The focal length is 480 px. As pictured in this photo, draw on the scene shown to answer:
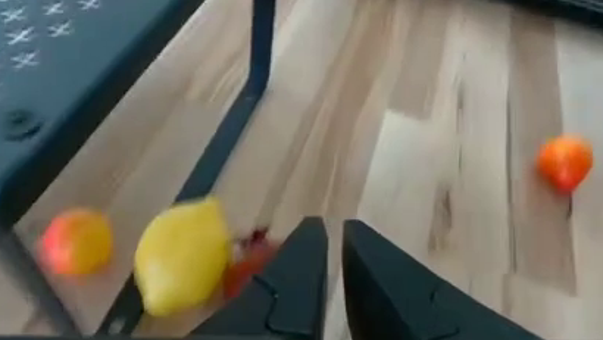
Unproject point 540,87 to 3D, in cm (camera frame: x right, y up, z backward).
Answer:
(19.4, 6.7, -39.0)

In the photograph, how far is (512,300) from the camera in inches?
10.37

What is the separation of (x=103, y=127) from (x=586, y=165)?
307mm

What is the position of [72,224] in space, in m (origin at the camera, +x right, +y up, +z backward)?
(-0.107, -0.026, -0.220)

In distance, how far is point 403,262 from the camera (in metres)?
0.083

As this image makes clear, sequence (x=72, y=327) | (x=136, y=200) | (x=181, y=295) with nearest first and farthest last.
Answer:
(x=72, y=327) < (x=181, y=295) < (x=136, y=200)

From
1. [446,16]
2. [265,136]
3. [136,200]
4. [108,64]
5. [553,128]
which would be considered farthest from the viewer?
[446,16]

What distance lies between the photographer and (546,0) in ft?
1.502

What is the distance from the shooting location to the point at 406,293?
71 mm

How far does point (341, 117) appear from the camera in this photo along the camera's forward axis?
33.2cm

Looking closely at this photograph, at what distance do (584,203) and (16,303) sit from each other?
0.338 metres

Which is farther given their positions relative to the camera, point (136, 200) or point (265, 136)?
point (265, 136)

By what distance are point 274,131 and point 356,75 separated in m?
0.090

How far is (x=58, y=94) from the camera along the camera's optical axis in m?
0.124

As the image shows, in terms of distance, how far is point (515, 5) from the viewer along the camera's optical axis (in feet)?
1.538

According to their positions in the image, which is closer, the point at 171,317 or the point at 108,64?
the point at 108,64

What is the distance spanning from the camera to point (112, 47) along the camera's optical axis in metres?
0.138

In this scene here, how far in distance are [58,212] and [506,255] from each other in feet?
0.833

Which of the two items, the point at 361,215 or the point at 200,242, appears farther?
the point at 361,215

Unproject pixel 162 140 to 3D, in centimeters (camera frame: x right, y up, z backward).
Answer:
(-8.6, 1.8, -29.3)

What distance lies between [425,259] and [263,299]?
21.9 cm

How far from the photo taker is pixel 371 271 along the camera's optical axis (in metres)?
0.080
